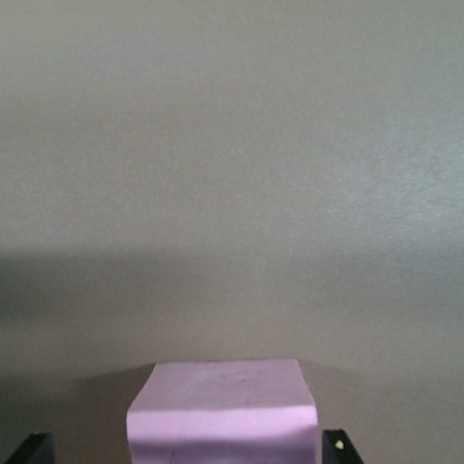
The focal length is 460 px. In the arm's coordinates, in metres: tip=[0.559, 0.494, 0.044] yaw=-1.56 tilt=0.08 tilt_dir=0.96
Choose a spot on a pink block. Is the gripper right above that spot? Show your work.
Pink block: pixel (225, 451)
Where the gripper would land: (189, 437)
Offset right in the picture ≈ 0.014 m
Offset up in the picture ≈ 0.004 m
Picture right, in the arm's axes = (cos(yaw), sin(yaw)) = (cos(-1.56), sin(-1.56)) = (0.011, -1.000)
Picture up, in the arm's axes = (-sin(yaw), cos(yaw)) = (1.000, 0.011)
Move = offset right * picture right + offset up * picture up = 0.014 * (0.011, -1.000) + 0.004 * (1.000, 0.011) = (0.004, -0.014) m
New position = tip + move = (0.559, 0.494) + (0.004, -0.014) = (0.563, 0.480) m
Distance to move = sqrt(0.004^2 + (-0.014)^2) = 0.015 m
Lined up (within 0.02 m)? 0.015 < 0.02, so yes
